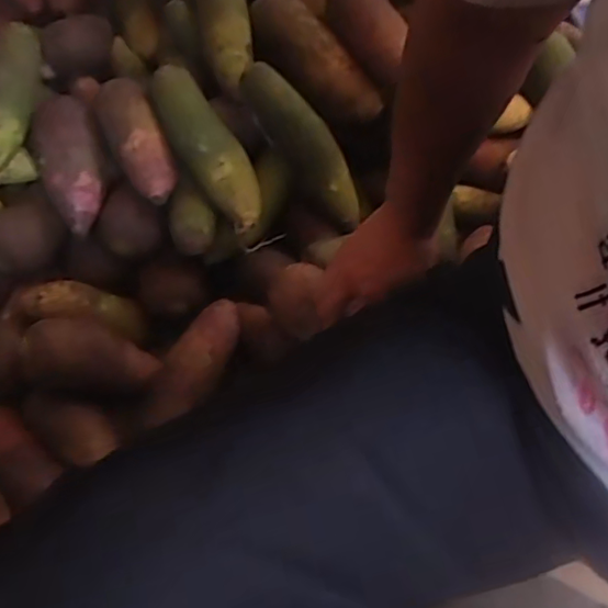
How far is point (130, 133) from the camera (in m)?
0.690
